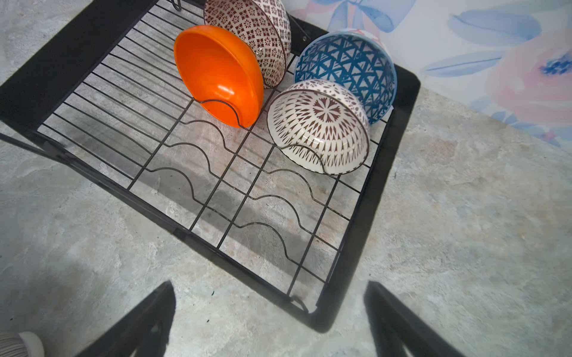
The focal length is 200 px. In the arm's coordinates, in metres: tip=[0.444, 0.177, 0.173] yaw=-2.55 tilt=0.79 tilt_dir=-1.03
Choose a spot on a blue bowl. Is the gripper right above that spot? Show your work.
Blue bowl: at (342, 57)
Where the gripper would land: (262, 266)
Error right in the picture ≈ 0.098 m
Error up in the picture ≈ 0.233 m
Picture right, in the arm's axes = (cos(yaw), sin(yaw)) = (cos(-2.55), sin(-2.55)) = (-0.830, -0.558)
Picture up, in the arm's axes = (-sin(yaw), cos(yaw)) = (0.558, -0.830)
Move = error right * picture right + error up * picture up = 0.098 * (-0.830, -0.558) + 0.233 * (0.558, -0.830) = (0.049, -0.248) m
Target = tip + move = (0.444, 0.177) + (0.049, -0.248) = (0.493, -0.071) m
Distance to move = sqrt(0.049^2 + (-0.248)^2) = 0.253 m
Lined up (within 0.02 m)? 0.253 >= 0.02, so no
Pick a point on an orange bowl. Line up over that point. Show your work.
Orange bowl: at (217, 65)
Where the gripper would land: (262, 266)
Error right in the picture ≈ -0.057 m
Error up in the picture ≈ 0.215 m
Picture right, in the arm's axes = (cos(yaw), sin(yaw)) = (cos(-2.55), sin(-2.55)) = (-0.830, -0.558)
Picture up, in the arm's axes = (-sin(yaw), cos(yaw)) = (0.558, -0.830)
Move = error right * picture right + error up * picture up = -0.057 * (-0.830, -0.558) + 0.215 * (0.558, -0.830) = (0.167, -0.147) m
Target = tip + move = (0.444, 0.177) + (0.167, -0.147) = (0.611, 0.030) m
Distance to move = sqrt(0.167^2 + (-0.147)^2) = 0.222 m
Lined up before moving (within 0.02 m)? 0.222 >= 0.02, so no
